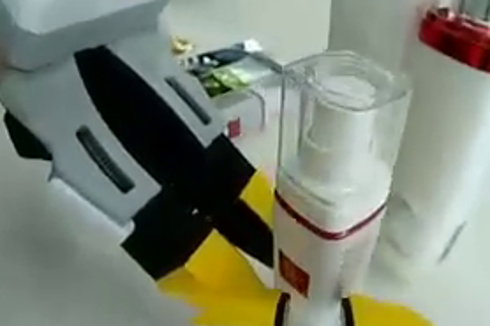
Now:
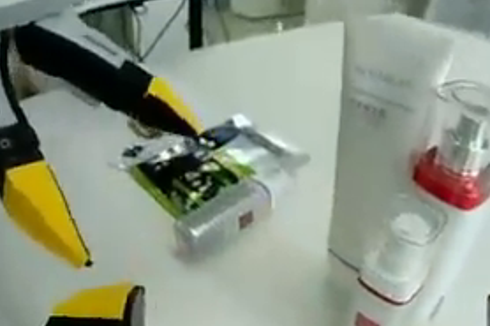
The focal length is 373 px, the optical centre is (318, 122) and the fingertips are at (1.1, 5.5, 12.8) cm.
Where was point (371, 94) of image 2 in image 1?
out of view
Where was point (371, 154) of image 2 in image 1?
[368, 13]
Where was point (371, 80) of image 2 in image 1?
out of view
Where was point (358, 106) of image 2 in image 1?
out of view
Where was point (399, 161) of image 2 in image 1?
[403, 18]
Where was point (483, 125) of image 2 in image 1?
out of view
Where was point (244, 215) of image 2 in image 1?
[234, 121]
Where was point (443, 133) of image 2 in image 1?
out of view
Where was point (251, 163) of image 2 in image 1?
[253, 81]
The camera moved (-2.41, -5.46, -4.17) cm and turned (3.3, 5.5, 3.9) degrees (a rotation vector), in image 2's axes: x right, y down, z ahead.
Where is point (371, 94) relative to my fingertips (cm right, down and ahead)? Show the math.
In image 1: out of view, so can't triangulate
Depth by eye ≈ 18.8 cm
Right of the camera = (x − centre x) × depth / focal length = (371 − 318) × 18.8 / 373 = 2.7 cm
Down from the camera = (y − centre y) × depth / focal length = (94 − 122) × 18.8 / 373 = -1.4 cm
Offset = (right, down, depth) − fingertips = (2.7, -1.4, 18.8) − (1.1, 5.5, 12.8) = (1.6, -6.9, 6.0) cm
Would closing now pinch that exact spot? no
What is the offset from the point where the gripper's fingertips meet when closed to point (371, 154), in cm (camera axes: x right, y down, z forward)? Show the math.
In image 1: (368, 13)
Lens distortion: small
Corrected for the turn = (368, 13) rotated by (-3.3, -5.5, -3.9) degrees = (325, 35)
Shift in y = 35 − 154 = -119 px
Pixels from centre = 35 − 122 = -87 px
Depth = (focal length × move down − pixels from centre × move ahead) / shift = (373 × (-5.46) − (-87) × (-4.17)) / (-119) = (-2036.58 − 362.79) / (-119) = -2399.37 / (-119) = 20.2 cm
Right of the camera = (x − centre x) × depth / focal length = (371 − 318) × 20.2 / 373 = 2.9 cm
Down from the camera = (y − centre y) × depth / focal length = (154 − 122) × 20.2 / 373 = 1.7 cm
Offset = (right, down, depth) − fingertips = (2.9, 1.7, 20.2) − (1.1, 5.5, 12.8) = (1.8, -3.8, 7.4) cm
Would closing now pinch that exact spot? no
